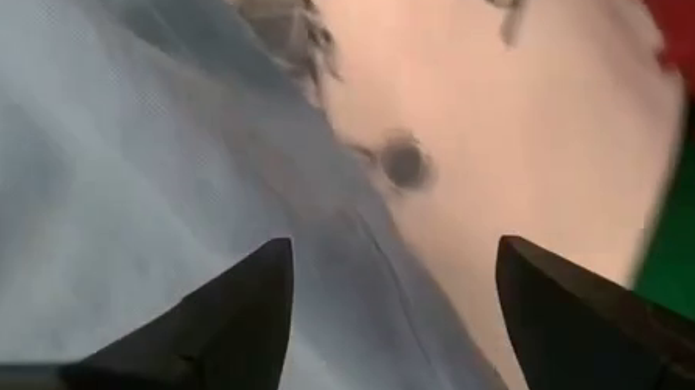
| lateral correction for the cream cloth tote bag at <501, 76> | right |
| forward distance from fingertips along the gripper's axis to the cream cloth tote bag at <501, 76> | 8cm |
